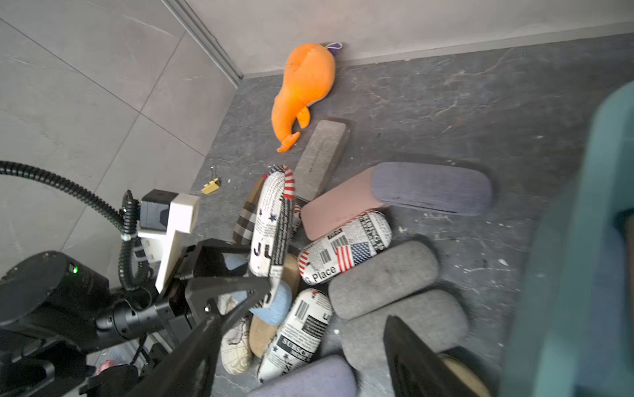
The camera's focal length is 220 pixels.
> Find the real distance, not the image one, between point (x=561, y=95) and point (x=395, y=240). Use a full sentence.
From point (x=561, y=95) to point (x=395, y=240) it is 302 mm.
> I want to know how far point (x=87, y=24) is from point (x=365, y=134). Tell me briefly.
Straight-line distance, point (x=87, y=24) to point (x=365, y=134): 636 mm.
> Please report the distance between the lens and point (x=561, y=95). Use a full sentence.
Point (x=561, y=95) appears at a camera distance of 319 mm.
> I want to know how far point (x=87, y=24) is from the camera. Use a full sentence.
The z-distance from the camera to point (x=87, y=24) is 479 mm.
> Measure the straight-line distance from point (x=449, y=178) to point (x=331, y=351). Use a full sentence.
From point (x=449, y=178) to point (x=331, y=351) it is 294 mm.
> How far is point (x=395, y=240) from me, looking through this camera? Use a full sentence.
From the viewpoint of this photo, point (x=395, y=240) is 352 mm away.
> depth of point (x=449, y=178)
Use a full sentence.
The distance from the camera to point (x=449, y=178) is 310 mm.
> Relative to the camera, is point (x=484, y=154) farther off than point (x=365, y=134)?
No
